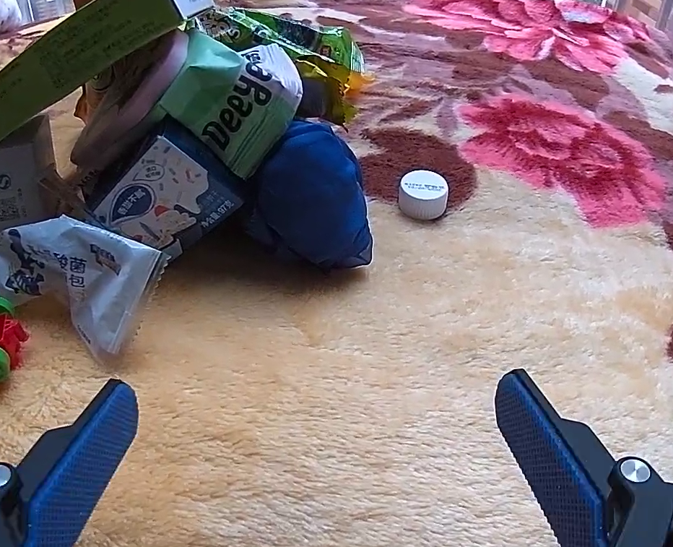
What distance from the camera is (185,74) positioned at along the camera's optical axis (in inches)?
6.46

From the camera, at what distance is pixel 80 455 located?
0.076 m

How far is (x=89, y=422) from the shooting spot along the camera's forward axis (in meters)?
0.085

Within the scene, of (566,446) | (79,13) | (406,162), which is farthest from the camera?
(406,162)

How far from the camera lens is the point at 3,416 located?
0.138 m

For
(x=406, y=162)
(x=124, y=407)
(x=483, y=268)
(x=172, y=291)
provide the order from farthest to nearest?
1. (x=406, y=162)
2. (x=483, y=268)
3. (x=172, y=291)
4. (x=124, y=407)

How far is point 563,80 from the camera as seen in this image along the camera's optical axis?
0.424 metres

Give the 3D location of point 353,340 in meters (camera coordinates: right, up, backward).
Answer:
(0.007, -0.029, -0.191)

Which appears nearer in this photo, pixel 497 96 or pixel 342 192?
pixel 342 192

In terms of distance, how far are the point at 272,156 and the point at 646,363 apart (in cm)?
21.0

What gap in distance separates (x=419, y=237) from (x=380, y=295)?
5.8 cm

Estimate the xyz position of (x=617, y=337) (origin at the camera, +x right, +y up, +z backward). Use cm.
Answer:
(14.5, -3.4, -19.5)

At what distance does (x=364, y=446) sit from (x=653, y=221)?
0.297 meters

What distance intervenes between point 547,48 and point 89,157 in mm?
520

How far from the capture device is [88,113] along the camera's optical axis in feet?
0.850

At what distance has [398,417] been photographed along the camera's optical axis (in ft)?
0.536

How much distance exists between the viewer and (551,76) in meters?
0.426

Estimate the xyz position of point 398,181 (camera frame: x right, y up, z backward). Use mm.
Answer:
(42, 62, -294)

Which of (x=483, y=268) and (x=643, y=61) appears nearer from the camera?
(x=483, y=268)

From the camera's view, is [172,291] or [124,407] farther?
[172,291]

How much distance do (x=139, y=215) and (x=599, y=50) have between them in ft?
1.951

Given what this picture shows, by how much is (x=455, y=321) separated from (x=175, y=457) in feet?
0.445

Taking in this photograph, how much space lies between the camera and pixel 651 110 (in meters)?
0.410
